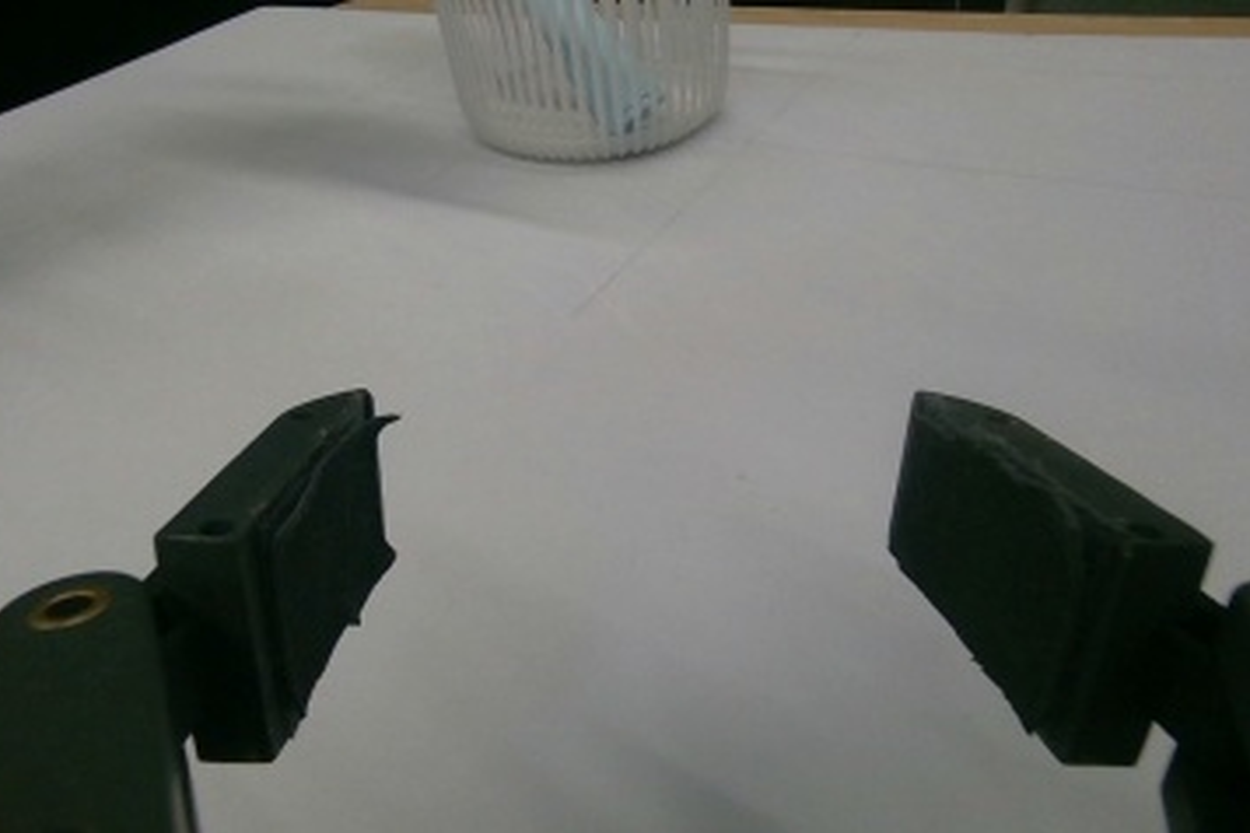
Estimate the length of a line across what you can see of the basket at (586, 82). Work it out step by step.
Actual span ≈ 11.9 cm
Opposite edges: (453, 80), (726, 80)
Span in the image = 726 - 453 = 273 px
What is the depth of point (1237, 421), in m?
0.172
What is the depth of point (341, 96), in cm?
43.7
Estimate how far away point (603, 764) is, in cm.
13.8
